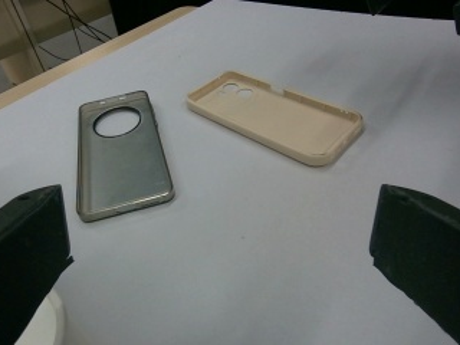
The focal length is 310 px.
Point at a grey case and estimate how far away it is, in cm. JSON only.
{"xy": [125, 184], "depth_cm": 27.0}
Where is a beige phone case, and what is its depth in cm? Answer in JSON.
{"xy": [301, 125], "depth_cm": 30.4}
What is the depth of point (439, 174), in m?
0.243
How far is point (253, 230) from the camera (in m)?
0.225
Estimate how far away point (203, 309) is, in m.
0.187
